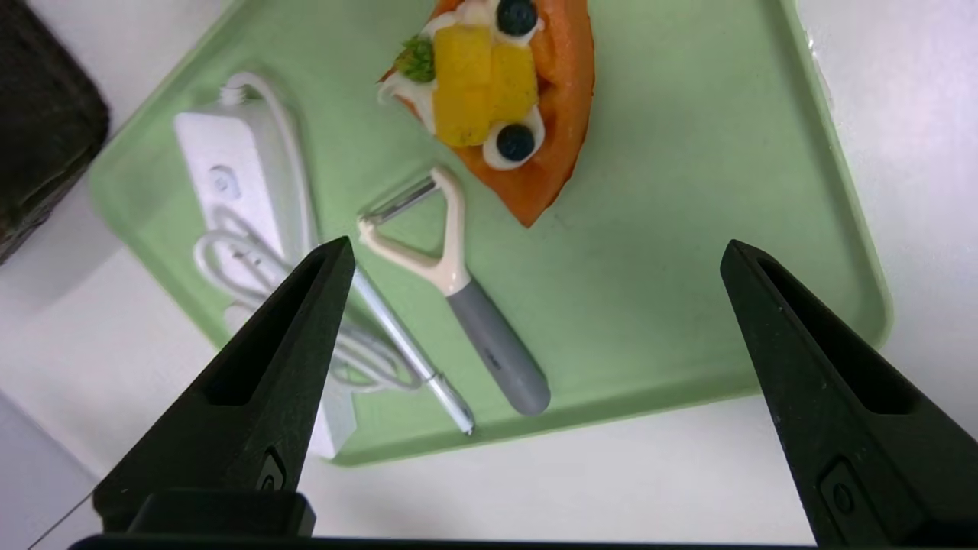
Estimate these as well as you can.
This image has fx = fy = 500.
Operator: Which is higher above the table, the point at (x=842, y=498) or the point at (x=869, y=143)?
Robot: The point at (x=842, y=498).
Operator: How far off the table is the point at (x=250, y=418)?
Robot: 17.8 centimeters.
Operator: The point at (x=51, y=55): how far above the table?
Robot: 1.6 centimeters.
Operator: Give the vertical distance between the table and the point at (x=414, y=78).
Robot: 4.9 centimeters.
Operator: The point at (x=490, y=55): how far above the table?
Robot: 5.2 centimeters.
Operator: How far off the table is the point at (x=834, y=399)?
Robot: 14.5 centimeters.
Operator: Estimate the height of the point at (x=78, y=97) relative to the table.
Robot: 1.9 centimeters.
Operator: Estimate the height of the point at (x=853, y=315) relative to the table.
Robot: 0.0 centimeters.
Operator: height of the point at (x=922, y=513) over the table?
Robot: 16.1 centimeters.
